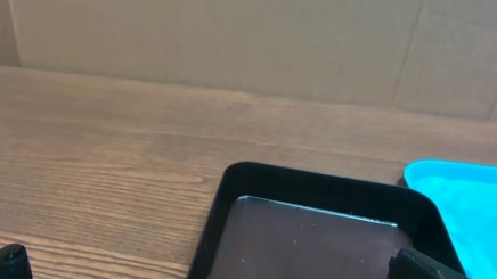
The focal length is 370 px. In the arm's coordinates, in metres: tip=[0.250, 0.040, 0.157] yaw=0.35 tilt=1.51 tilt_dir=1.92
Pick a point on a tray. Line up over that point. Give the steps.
Tray: at (307, 230)
Where the gripper would land: below the picture
Gap right in the picture ~ 0.096 m
Gap up in the picture ~ 0.185 m
Picture right, in the arm's axes = (cos(yaw), sin(yaw)) = (cos(0.35), sin(0.35)) = (0.939, 0.343)
Picture up, in the arm's axes = (-sin(yaw), cos(yaw)) = (-0.343, 0.939)
Move = gap right * picture right + gap up * picture up = 0.096 * (0.939, 0.343) + 0.185 * (-0.343, 0.939) = (0.027, 0.207) m
Target = tip + move = (0.250, 0.040) + (0.027, 0.207) = (0.277, 0.247) m
Distance to move = sqrt(0.027**2 + 0.207**2) = 0.209 m
Lined up already (within 0.02 m)? 0.209 >= 0.02, so no
